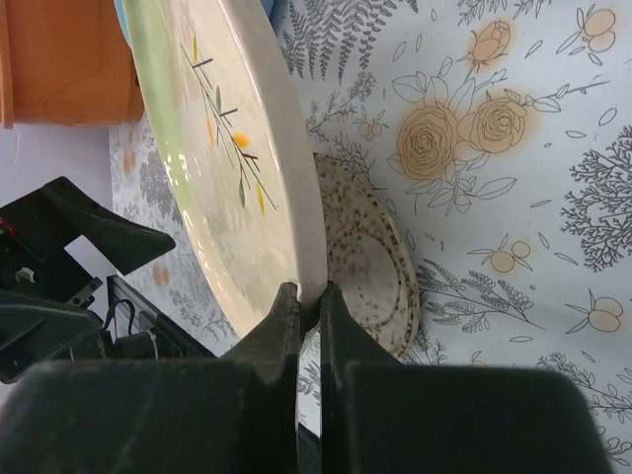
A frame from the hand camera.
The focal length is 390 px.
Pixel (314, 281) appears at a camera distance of 12 centimetres.
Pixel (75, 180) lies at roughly 76 centimetres from the camera.
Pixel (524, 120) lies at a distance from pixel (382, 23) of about 11 centimetres.
